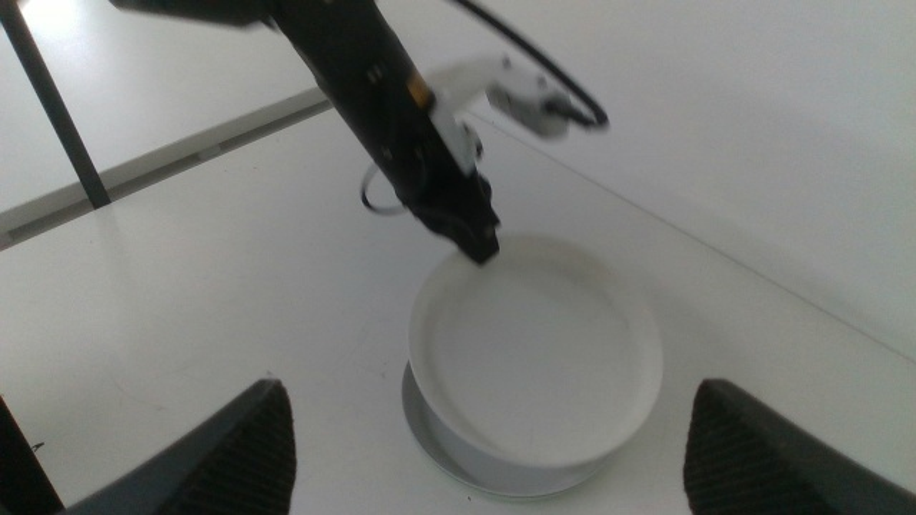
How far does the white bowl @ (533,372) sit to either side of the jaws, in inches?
2.1 in to the right
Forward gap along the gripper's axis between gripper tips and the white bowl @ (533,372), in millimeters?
About 349 mm
